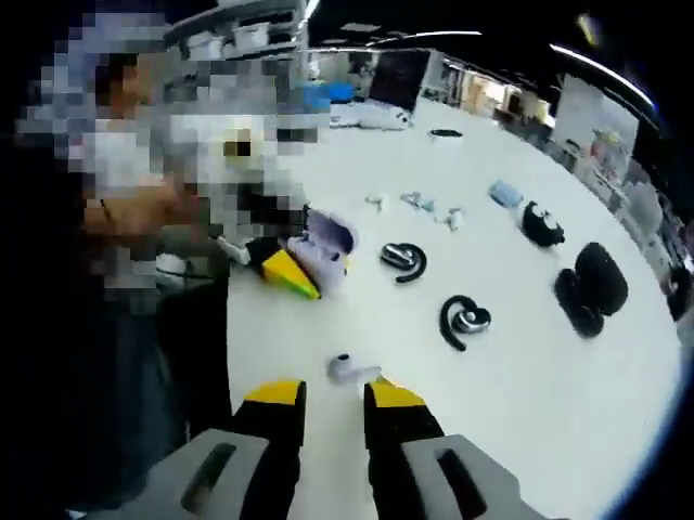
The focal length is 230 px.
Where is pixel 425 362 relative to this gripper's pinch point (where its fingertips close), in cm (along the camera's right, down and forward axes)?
(4.8, 0.6, 1.4)

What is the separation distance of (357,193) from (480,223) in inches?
6.47

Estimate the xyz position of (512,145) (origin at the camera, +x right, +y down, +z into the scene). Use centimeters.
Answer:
(64.2, -47.5, 56.7)

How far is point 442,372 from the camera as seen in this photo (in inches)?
5.32

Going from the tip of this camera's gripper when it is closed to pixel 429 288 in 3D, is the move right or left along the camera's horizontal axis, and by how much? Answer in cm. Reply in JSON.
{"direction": "right", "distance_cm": 6.5}

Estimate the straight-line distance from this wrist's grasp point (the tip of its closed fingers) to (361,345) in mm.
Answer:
27

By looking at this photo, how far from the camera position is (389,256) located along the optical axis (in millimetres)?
197

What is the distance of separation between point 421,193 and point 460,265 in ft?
0.44

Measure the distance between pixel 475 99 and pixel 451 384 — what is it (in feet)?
19.73

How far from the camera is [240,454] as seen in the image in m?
0.04

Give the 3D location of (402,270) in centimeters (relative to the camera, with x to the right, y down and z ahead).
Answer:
(5.6, -0.3, 19.6)

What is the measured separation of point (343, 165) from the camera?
1.145 ft

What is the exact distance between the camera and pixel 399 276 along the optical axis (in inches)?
7.23

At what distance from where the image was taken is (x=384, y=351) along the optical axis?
0.491ft

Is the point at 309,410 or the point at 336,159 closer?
the point at 309,410

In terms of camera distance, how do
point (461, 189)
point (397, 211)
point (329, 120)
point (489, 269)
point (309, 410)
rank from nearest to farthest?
1. point (309, 410)
2. point (489, 269)
3. point (397, 211)
4. point (461, 189)
5. point (329, 120)

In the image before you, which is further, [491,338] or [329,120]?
[329,120]

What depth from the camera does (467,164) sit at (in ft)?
1.22

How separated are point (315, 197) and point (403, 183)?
130 mm

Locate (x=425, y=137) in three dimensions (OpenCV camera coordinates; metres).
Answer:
(0.222, -0.351, 0.483)

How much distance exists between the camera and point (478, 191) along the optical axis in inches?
11.73

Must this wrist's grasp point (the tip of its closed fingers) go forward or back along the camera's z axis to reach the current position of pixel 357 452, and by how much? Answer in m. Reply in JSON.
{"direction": "back", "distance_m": 0.023}

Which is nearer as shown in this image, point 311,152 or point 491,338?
point 491,338

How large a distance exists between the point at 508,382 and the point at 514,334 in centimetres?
4.5

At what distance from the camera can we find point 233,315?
0.17 meters

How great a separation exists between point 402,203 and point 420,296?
0.14 m

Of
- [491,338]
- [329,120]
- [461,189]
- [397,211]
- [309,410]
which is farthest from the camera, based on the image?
[329,120]
